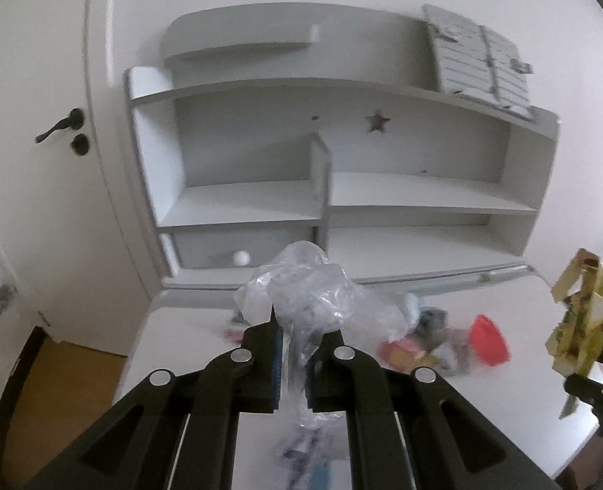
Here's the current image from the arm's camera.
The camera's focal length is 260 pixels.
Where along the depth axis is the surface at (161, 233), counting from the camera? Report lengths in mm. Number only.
351

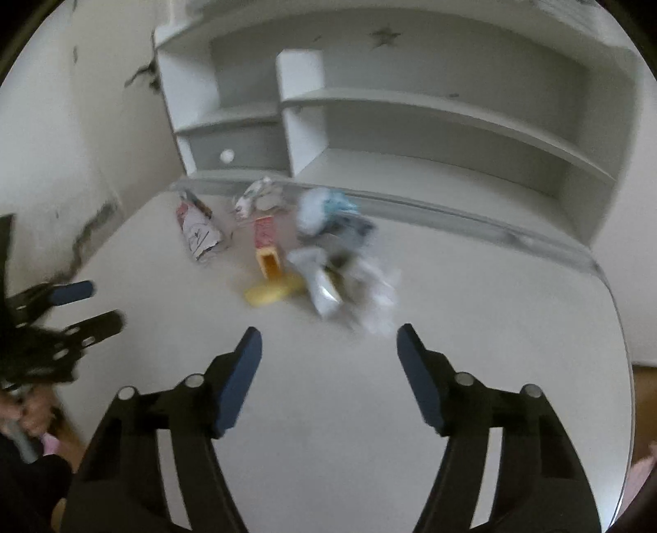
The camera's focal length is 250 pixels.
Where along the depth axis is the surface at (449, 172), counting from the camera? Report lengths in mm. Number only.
361

